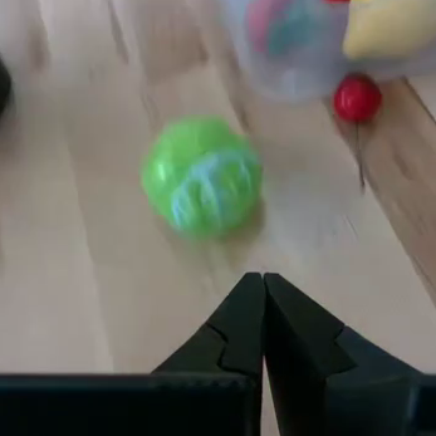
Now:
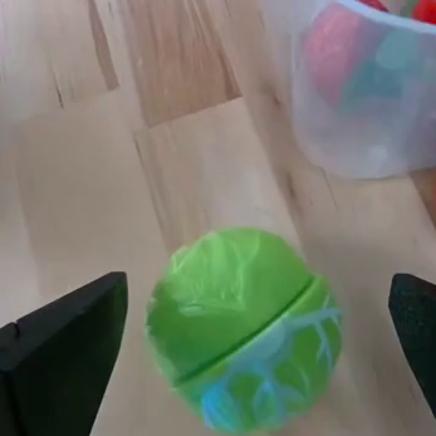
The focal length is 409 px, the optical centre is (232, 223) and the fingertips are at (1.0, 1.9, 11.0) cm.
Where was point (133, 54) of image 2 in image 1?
[140, 43]
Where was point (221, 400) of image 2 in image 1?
[182, 196]
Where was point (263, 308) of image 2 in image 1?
[205, 146]
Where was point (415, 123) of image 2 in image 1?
[314, 59]
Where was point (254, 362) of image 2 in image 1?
[201, 171]
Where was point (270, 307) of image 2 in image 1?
[209, 146]
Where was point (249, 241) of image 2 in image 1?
[202, 123]
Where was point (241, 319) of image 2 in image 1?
[195, 149]
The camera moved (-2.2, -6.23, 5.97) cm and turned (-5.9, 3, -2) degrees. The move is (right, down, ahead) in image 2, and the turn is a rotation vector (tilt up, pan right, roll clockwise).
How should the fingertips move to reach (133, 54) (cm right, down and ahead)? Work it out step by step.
Match in image 1: (140, 43)
Lens distortion: small
Without the rotation = (140, 43) rotated by (5.9, -3, 2) degrees = (119, -17)
Shift in y = -17 - 54 = -71 px
Pixels from centre = -17 - 223 = -240 px
Depth = (focal length * move down - pixels from centre * move ahead) / shift = (409 * (-6.23) - (-240) * 5.97) / (-71) = (-2548.07 - (-1432.8)) / (-71) = -1115.27 / (-71) = 15.7 cm
Right of the camera = (x - centre x) * depth / focal length = (133 - 232) * 15.7 / 409 = -3.8 cm
Down from the camera = (y - centre y) * depth / focal length = (54 - 223) * 15.7 / 409 = -6.5 cm
From the fingertips = (right, down, depth) - fingertips = (-3.8, -6.5, 15.7) - (1.0, 1.9, 11.0) = (-4.8, -8.4, 4.7) cm
Between the fingers? no
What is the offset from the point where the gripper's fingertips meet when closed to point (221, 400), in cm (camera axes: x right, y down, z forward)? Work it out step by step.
Match in image 1: (182, 196)
Lens distortion: small
Without the rotation = (182, 196) rotated by (5.9, -3, 2) degrees = (161, 151)
Shift in y = 151 - 400 = -249 px
Pixels from centre = 151 - 223 = -72 px
Depth = (focal length * move down - pixels from centre * move ahead) / shift = (409 * (-6.23) - (-72) * 5.97) / (-249) = (-2548.07 - (-429.84)) / (-249) = -2118.23 / (-249) = 8.5 cm
Right of the camera = (x - centre x) * depth / focal length = (221 - 232) * 8.5 / 409 = -0.2 cm
Down from the camera = (y - centre y) * depth / focal length = (400 - 223) * 8.5 / 409 = 3.7 cm
From the fingertips = (right, down, depth) - fingertips = (-0.2, 3.7, 8.5) - (1.0, 1.9, 11.0) = (-1.2, 1.8, -2.5) cm
Between the fingers? maybe
